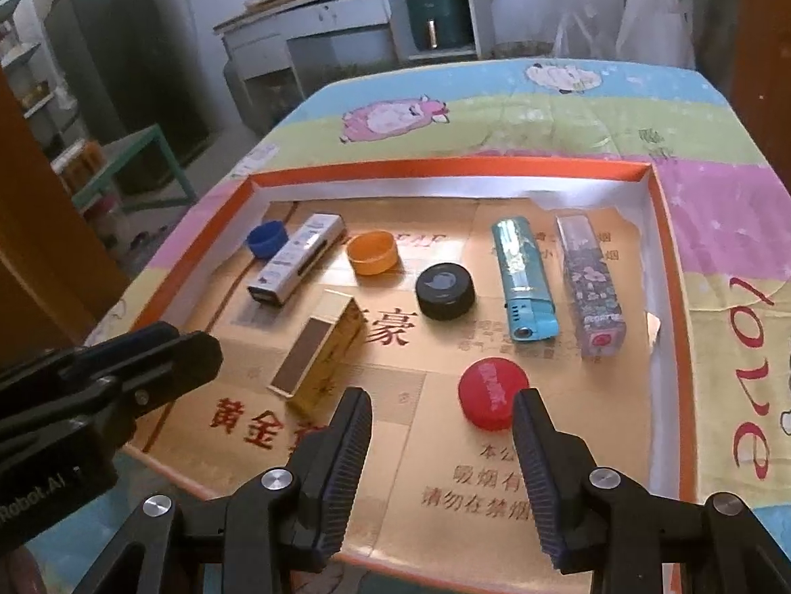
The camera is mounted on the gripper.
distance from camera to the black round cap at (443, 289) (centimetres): 20.5
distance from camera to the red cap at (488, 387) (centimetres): 16.5
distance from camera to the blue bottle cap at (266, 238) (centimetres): 27.4
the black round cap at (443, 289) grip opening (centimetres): 2.8
